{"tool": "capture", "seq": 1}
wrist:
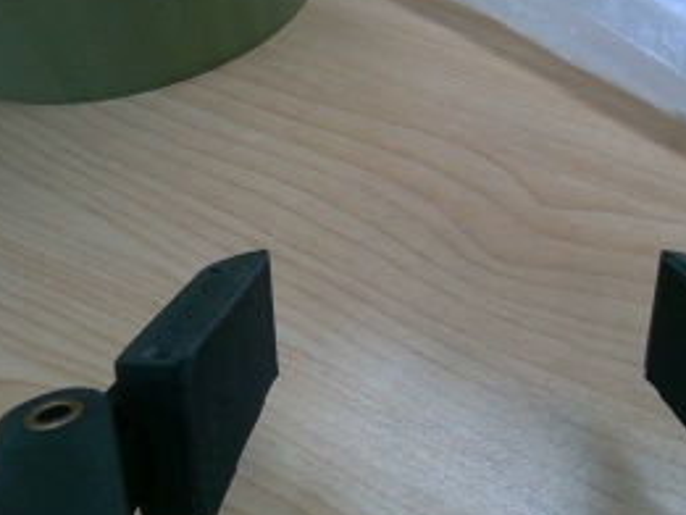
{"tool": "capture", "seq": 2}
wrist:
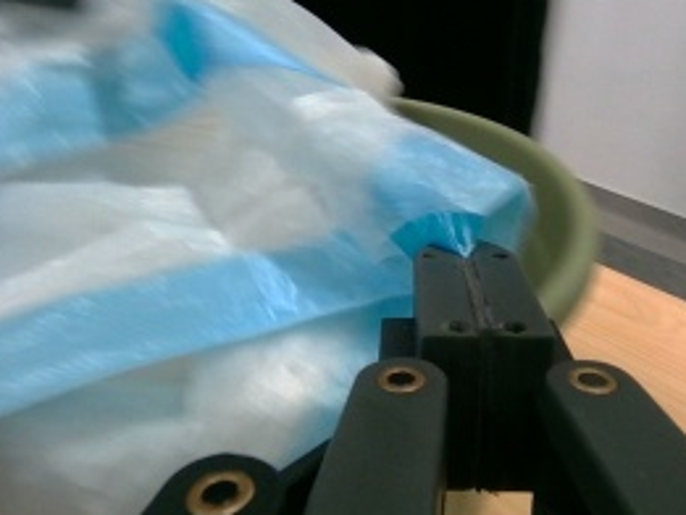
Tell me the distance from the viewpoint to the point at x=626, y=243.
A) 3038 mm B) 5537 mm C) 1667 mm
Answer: C)
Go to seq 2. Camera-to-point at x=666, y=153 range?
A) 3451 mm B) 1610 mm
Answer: B)
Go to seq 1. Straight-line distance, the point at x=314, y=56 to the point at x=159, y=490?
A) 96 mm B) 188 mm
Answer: B)
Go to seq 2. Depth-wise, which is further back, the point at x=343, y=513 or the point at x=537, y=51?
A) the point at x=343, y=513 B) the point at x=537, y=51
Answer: B)
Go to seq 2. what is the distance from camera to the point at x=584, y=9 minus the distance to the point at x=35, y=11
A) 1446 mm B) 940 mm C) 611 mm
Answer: A)
